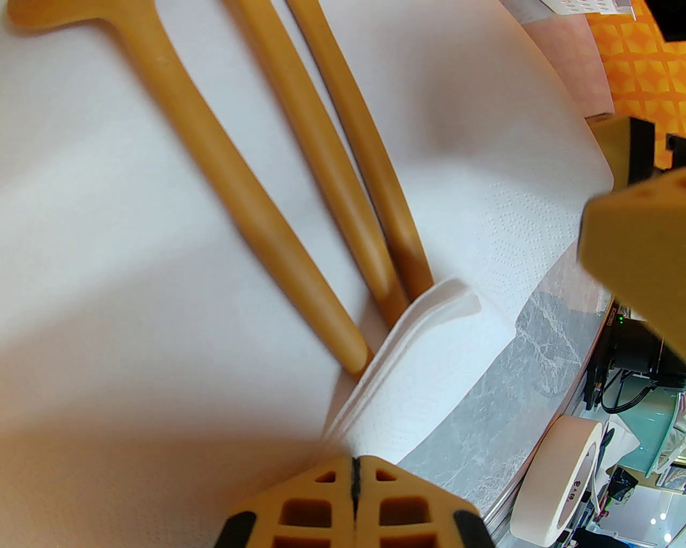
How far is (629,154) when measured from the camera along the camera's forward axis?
10.0cm

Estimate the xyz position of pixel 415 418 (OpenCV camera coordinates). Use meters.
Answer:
(0.021, 0.040, 0.101)

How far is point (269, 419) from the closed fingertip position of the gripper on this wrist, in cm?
2.4

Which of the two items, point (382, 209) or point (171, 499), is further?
point (382, 209)

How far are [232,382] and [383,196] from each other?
0.185ft

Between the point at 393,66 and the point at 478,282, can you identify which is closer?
the point at 393,66

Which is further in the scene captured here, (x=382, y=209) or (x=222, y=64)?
(x=382, y=209)

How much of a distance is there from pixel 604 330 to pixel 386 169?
1.208 ft

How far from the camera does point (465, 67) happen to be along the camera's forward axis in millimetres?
110

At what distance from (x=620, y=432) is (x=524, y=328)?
671mm

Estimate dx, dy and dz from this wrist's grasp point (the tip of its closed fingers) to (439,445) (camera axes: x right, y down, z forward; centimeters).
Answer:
(4.1, 1.6, 3.3)

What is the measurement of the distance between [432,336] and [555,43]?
27.0 cm

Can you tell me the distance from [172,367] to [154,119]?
0.158 feet

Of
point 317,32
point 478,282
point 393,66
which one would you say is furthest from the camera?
point 478,282

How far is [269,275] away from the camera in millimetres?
75

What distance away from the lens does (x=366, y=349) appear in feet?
0.29

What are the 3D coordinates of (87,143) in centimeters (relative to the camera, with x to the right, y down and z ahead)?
(-4.6, -2.6, 4.7)

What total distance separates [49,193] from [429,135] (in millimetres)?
100

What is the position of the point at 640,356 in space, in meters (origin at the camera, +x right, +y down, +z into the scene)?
(0.324, 0.079, 0.281)

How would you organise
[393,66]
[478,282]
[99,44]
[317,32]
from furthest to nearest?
[478,282] → [393,66] → [317,32] → [99,44]

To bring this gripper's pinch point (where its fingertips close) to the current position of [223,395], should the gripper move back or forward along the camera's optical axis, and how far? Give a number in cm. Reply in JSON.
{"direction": "back", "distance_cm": 2.1}

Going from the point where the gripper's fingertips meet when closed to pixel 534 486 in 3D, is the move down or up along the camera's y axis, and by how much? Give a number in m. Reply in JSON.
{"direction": "down", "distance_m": 0.098}

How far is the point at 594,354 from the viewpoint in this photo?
11.32 inches

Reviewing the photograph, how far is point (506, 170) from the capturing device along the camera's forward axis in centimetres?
12.9

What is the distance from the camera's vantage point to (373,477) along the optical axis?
0.07m

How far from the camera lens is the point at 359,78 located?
8.3 cm

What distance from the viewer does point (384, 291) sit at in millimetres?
88
